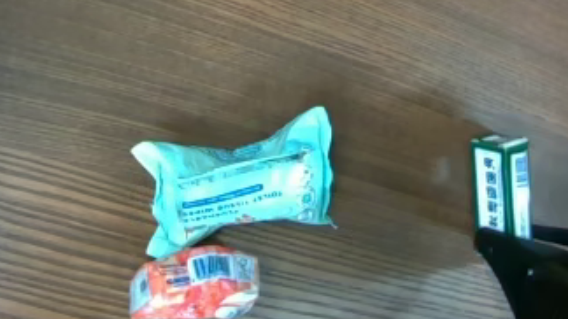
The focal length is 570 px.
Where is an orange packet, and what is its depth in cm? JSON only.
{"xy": [191, 286], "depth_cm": 32.8}
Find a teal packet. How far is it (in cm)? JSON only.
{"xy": [262, 181], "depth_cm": 33.5}
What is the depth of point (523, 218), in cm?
40.9
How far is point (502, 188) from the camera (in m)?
0.410
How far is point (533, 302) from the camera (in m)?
0.092
